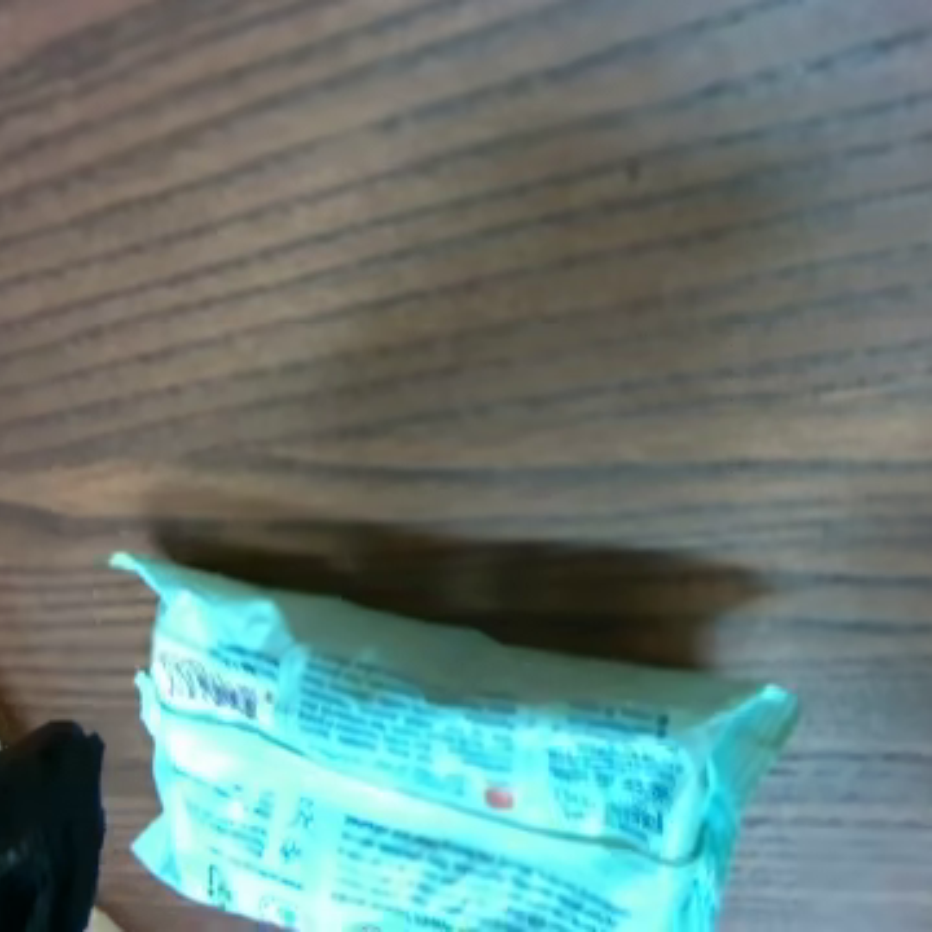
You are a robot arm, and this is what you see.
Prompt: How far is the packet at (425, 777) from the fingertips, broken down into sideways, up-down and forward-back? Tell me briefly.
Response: About 21 millimetres to the left, 42 millimetres down and 41 millimetres forward.

